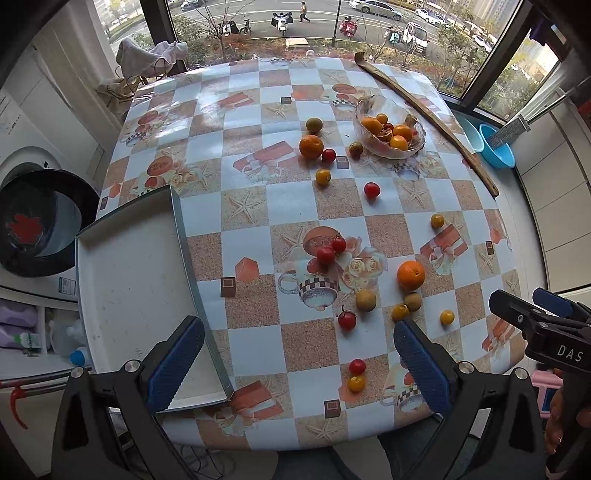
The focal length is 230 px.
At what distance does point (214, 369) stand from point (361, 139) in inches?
15.40

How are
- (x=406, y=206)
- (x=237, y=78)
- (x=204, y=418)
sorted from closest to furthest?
(x=204, y=418) → (x=406, y=206) → (x=237, y=78)

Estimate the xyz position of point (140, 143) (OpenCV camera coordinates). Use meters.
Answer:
(-0.311, -0.216, 0.334)

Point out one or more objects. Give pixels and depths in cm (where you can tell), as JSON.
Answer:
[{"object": "white tray", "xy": [133, 295], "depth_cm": 26.0}, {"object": "washing machine", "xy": [37, 222]}, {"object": "glass bowl", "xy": [389, 129]}, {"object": "long wooden stick", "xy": [426, 112], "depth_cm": 36.5}]

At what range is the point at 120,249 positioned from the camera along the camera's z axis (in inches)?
10.90

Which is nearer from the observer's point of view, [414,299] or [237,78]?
[414,299]

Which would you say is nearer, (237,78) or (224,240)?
(224,240)

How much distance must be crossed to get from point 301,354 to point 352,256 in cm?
14.2

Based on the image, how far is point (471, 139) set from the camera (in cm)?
103.3

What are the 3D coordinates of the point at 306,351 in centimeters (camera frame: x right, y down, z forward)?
(1.1, 12.2, 26.1)

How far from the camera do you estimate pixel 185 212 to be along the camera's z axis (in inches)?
11.85

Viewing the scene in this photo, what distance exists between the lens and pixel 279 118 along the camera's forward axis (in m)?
0.352

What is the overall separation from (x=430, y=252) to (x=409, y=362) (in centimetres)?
26.3

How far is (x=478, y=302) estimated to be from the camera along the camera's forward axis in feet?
0.926

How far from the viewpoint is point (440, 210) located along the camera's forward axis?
321 millimetres

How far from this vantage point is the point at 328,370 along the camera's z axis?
25.6 cm

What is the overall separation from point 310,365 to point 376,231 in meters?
0.199

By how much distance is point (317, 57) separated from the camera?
405 millimetres
